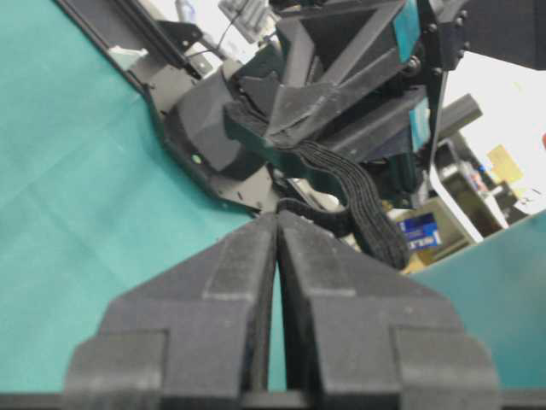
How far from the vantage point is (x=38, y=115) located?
0.485 metres

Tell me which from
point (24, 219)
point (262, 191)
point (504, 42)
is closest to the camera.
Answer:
point (504, 42)

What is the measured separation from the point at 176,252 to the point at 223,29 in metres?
0.853

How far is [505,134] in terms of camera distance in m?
3.441

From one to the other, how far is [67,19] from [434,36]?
48.8cm

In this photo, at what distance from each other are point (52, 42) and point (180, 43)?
0.947 ft

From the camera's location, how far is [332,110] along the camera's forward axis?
0.201 meters

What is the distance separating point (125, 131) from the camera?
589 mm

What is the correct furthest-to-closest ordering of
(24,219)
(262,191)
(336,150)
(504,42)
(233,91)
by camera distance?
1. (262,191)
2. (233,91)
3. (24,219)
4. (504,42)
5. (336,150)

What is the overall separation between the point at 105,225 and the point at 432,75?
31.1 cm

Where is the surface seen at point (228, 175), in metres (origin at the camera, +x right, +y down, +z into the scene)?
(-0.051, -0.047, 0.675)

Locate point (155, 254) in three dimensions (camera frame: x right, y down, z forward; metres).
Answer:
(-0.106, 0.037, 0.512)

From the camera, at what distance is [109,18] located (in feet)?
2.345

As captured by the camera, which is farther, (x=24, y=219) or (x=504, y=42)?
(x=24, y=219)

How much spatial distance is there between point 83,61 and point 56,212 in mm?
230

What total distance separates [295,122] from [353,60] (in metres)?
0.036

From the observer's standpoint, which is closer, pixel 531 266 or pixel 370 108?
pixel 370 108

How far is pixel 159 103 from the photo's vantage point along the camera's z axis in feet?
2.134

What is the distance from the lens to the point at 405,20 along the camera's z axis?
226 millimetres

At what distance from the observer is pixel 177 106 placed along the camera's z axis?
672 mm

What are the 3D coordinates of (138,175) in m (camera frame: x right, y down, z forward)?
(-0.134, -0.039, 0.562)

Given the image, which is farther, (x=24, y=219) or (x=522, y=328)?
(x=522, y=328)

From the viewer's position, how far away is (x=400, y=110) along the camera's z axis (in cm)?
23.7
